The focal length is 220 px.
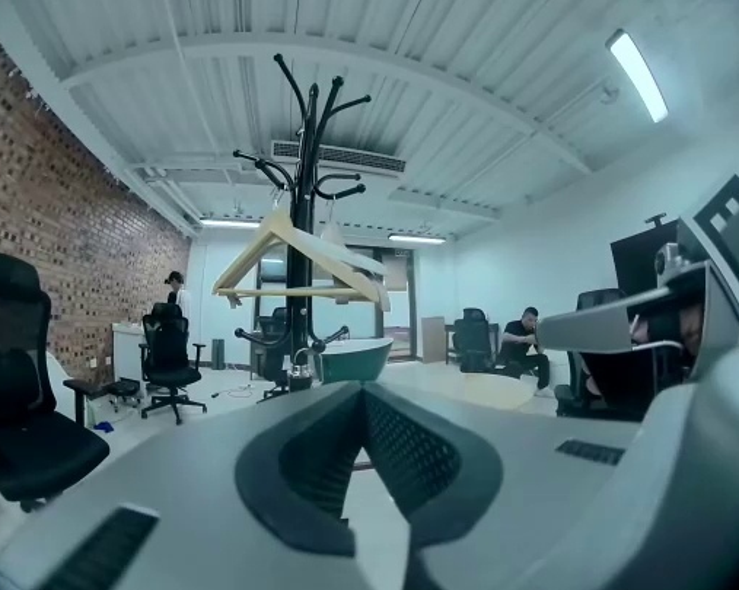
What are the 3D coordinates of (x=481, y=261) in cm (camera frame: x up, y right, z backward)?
(103.6, 367.3, -677.5)

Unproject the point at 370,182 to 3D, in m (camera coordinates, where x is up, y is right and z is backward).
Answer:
(2.085, 0.036, -3.796)

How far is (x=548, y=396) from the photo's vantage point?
11.712 feet

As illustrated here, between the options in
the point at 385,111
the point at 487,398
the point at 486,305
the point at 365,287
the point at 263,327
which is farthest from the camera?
the point at 486,305

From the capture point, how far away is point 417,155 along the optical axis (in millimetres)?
3711

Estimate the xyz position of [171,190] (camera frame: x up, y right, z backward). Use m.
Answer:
(2.157, -4.313, -3.467)

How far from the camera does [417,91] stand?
230.9 centimetres

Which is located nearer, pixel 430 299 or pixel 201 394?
pixel 201 394

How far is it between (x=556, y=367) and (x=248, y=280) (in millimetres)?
8274

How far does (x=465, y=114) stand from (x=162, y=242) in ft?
23.36

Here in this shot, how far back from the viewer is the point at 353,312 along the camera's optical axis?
7.59 m

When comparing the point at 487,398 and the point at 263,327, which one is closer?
the point at 487,398

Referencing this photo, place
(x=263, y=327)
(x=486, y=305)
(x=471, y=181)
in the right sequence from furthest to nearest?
(x=486, y=305), (x=471, y=181), (x=263, y=327)

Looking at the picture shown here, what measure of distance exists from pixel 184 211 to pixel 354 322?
637.3 cm

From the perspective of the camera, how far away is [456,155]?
367.7 centimetres

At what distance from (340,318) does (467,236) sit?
5.26 m

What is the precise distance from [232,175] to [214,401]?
4452 millimetres

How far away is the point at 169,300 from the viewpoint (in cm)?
359.8

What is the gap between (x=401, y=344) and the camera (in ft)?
26.16

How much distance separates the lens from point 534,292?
510.4 cm

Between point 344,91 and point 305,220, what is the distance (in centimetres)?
297.7

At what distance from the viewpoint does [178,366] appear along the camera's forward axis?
3.00 metres

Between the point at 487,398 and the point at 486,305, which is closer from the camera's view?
the point at 487,398
